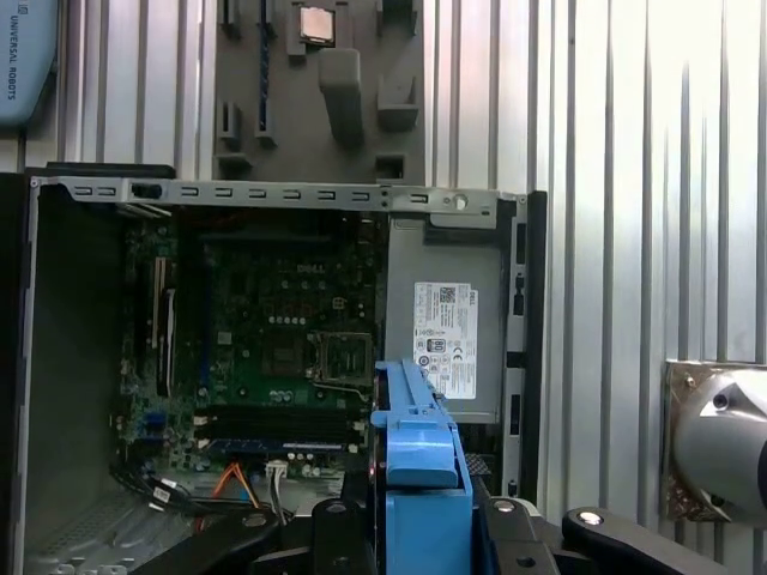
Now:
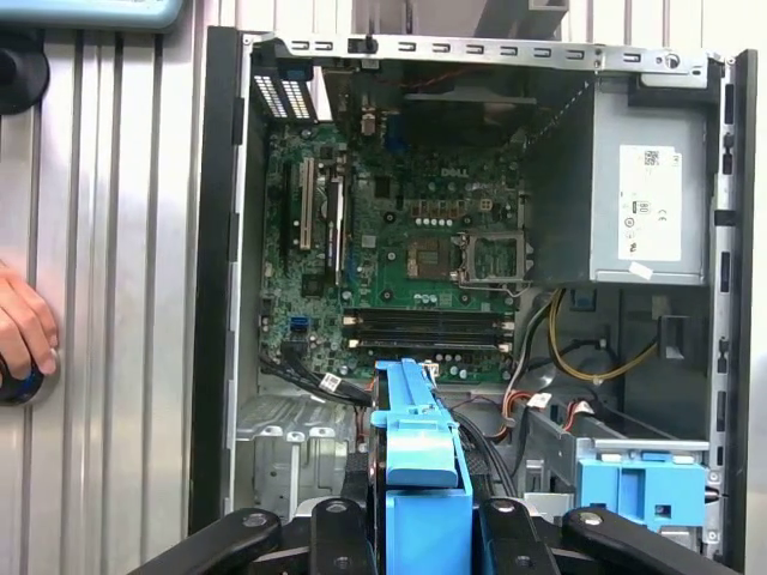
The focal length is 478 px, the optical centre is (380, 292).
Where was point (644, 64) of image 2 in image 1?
[431, 204]
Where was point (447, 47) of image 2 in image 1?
[230, 191]
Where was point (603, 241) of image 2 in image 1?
hidden
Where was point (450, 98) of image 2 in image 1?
[245, 237]
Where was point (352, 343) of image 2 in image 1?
[202, 443]
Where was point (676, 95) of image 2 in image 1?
[468, 234]
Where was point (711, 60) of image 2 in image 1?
[501, 200]
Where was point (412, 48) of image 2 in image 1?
[195, 193]
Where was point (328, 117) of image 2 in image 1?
hidden
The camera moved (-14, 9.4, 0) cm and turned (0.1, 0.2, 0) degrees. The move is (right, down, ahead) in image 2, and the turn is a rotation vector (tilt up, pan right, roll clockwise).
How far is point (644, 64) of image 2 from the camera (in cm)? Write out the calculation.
In image 1: (431, 204)
Lens distortion: small
Corrected for the turn = (431, 204) rotated by (-0.1, -0.2, 0) degrees = (429, 205)
Shift in x = 429 - 644 = -215 px
Pixels from centre = 429 - 380 = 49 px
Depth = (focal length · move right - pixels from centre · move ahead) / shift = (478 · (-14) - 49 · 0) / (-215) = (-6692 - 0) / (-215) = -6692 / (-215) = 31.1 cm
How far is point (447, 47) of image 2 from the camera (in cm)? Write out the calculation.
In image 1: (230, 191)
Lens distortion: small
Corrected for the turn = (230, 191) rotated by (-0.1, -0.2, 0) degrees = (228, 192)
Shift in x = 228 - 447 = -219 px
Pixels from centre = 228 - 380 = -152 px
Depth = (focal length · move right - pixels from centre · move ahead) / shift = (478 · (-14) - (-152) · 0) / (-219) = (-6692 - 0) / (-219) = -6692 / (-219) = 30.6 cm
